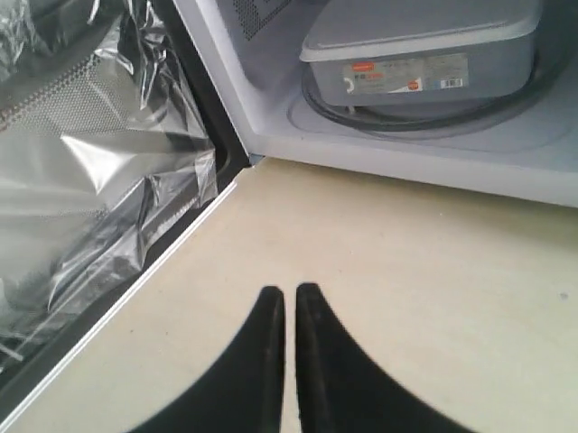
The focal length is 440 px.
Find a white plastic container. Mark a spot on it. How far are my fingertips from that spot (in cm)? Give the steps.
Where the fingertips would meet: pixel (293, 322), depth ~ 12.0 cm
White plastic container: pixel (374, 51), depth ~ 35.0 cm
Forward = object depth - fingertip depth = 35.0 - 12.0 = 23.0 cm
Right of the fingertips ~ 6.7 cm
Down from the fingertips ~ -14.8 cm
Distance = sqrt(forward**2 + right**2 + down**2) = sqrt(23.0**2 + 6.7**2 + (-14.8)**2) = 28.2 cm
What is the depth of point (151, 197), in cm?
40.1
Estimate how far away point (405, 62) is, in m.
0.348
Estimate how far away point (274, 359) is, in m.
0.081
